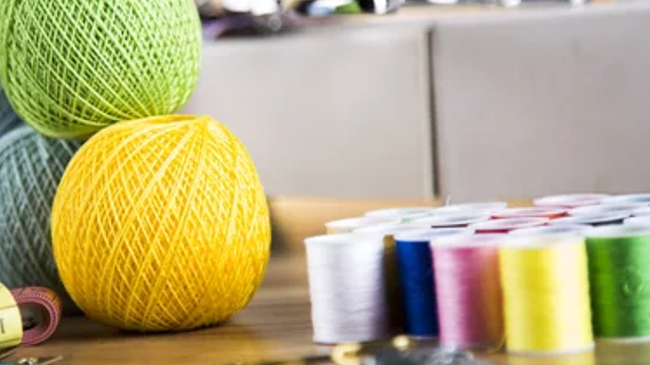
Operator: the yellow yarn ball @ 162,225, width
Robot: Around 7.2 centimeters across.
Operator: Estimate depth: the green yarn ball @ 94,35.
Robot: 69.8 centimeters from the camera.
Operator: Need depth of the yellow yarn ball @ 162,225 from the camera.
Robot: Roughly 66.4 centimeters.
